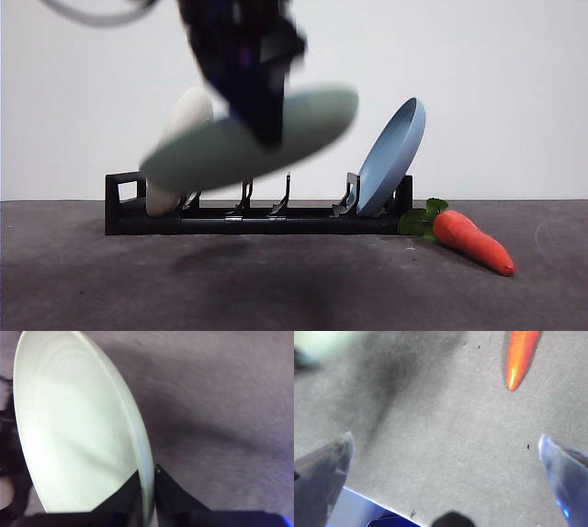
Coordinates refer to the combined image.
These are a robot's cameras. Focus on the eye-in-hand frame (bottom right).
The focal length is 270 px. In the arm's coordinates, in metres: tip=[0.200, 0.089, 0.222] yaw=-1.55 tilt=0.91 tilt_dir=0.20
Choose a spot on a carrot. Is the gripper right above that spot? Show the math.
Carrot: at (523, 336)
Where the gripper would land: (487, 502)
Gap right in the picture ≈ 0.064 m
Gap up in the picture ≈ 0.201 m
Picture right, in the arm's axes = (cos(yaw), sin(yaw)) = (cos(-1.55), sin(-1.55)) = (0.021, -1.000)
Picture up, in the arm's axes = (-sin(yaw), cos(yaw)) = (1.000, 0.021)
Move = gap right × picture right + gap up × picture up = 0.064 × (0.021, -1.000) + 0.201 × (1.000, 0.021) = (0.202, -0.060) m
New position = tip + move = (0.200, 0.089) + (0.202, -0.060) = (0.402, 0.029) m
Length of the move = √(0.202² + (-0.060)²) = 0.211 m
Lined up (within 0.02 m)? 0.211 ≥ 0.02, so no
